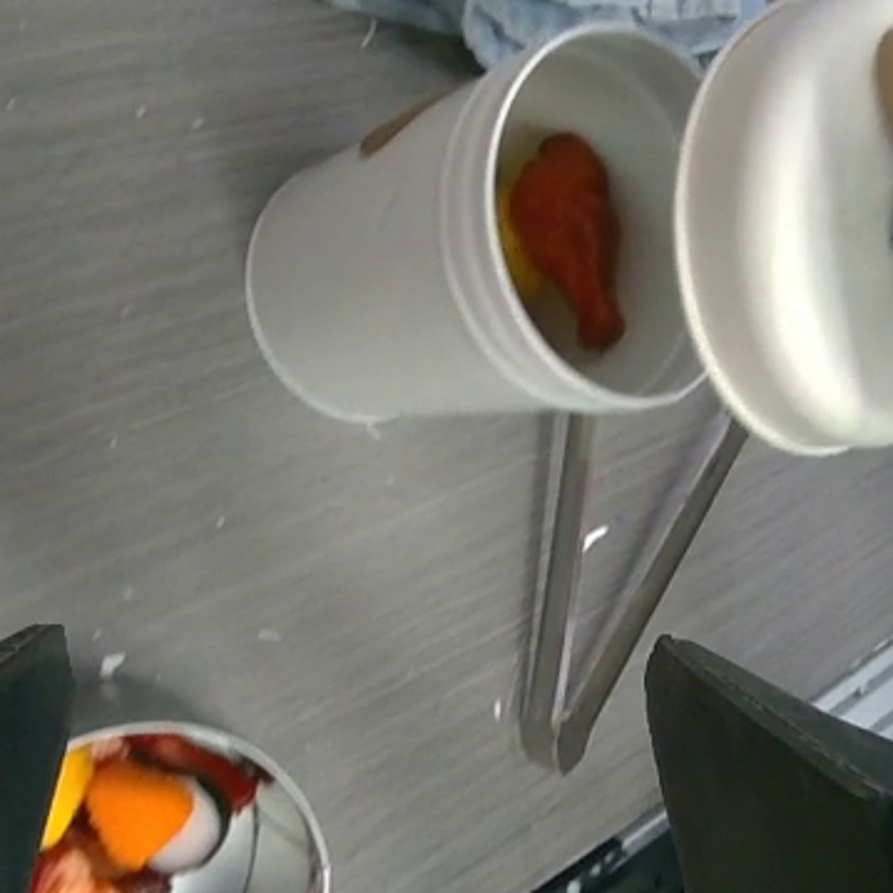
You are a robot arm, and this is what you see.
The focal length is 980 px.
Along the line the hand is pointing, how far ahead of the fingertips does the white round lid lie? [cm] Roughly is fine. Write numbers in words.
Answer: nine centimetres
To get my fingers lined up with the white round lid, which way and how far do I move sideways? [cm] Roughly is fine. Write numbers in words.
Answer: right by ten centimetres
